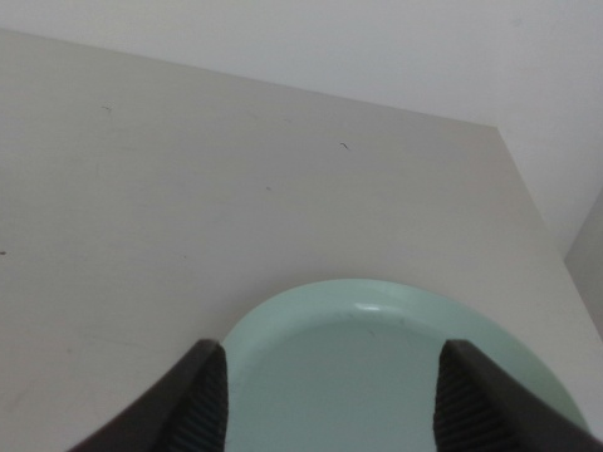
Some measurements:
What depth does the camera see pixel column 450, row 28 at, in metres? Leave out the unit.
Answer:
0.574
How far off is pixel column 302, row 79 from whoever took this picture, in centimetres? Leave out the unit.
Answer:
61.4
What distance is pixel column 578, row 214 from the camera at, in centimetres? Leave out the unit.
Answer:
68.9
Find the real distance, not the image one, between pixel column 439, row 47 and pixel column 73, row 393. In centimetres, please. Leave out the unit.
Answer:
48.1
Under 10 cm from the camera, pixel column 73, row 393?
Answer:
nope
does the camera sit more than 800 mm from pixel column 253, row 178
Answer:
nope
